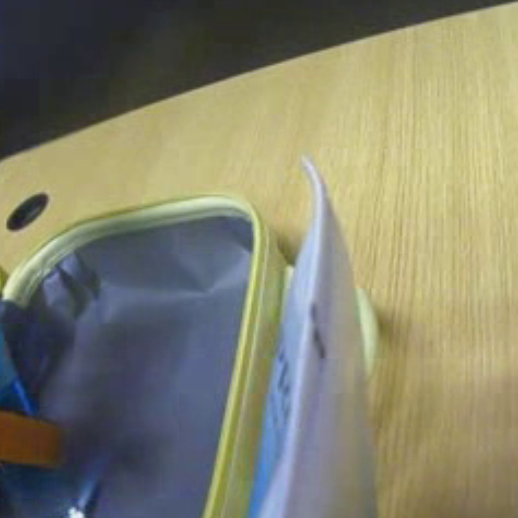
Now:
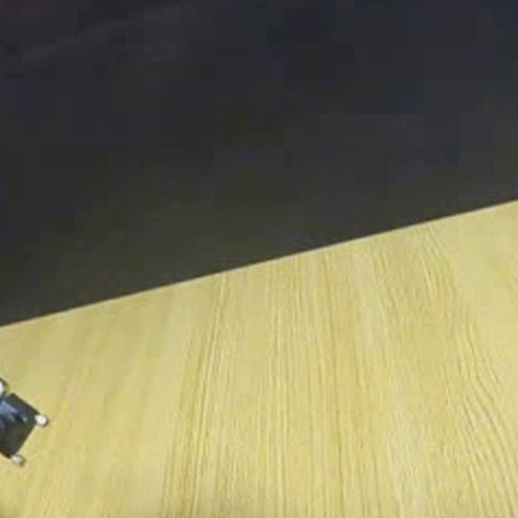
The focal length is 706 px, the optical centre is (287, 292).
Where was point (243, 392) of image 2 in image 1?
out of view
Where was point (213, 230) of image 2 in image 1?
out of view
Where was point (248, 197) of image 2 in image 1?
out of view
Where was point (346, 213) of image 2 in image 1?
out of view
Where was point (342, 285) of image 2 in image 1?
out of view
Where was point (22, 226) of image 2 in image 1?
out of view
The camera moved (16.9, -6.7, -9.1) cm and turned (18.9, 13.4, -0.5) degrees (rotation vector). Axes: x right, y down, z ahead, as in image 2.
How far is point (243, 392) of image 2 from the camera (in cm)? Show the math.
Same point in image 1: out of view, so can't triangulate
Estimated depth ≈ 55.4 cm
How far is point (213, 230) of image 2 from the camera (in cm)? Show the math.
Same point in image 1: out of view, so can't triangulate
Estimated depth ≈ 68.3 cm
